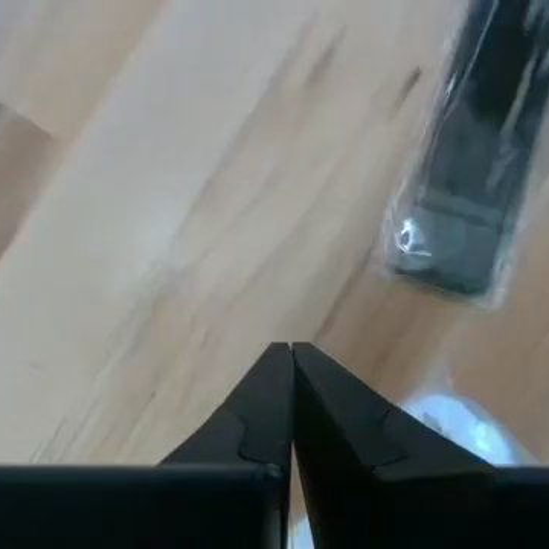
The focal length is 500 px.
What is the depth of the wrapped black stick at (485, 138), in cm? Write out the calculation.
Actual span ≈ 3.0 cm
Opposite edges: (434, 123), (532, 153)
Span in the image = √((532 - 434)² + (153 - 123)²) = 102 px
Depth = focal length × actual span / span in the image = 500 × 3.0 / 102 = 14.7 cm
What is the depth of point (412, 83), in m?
0.151
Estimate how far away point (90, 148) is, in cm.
15.8
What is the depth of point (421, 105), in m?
0.150
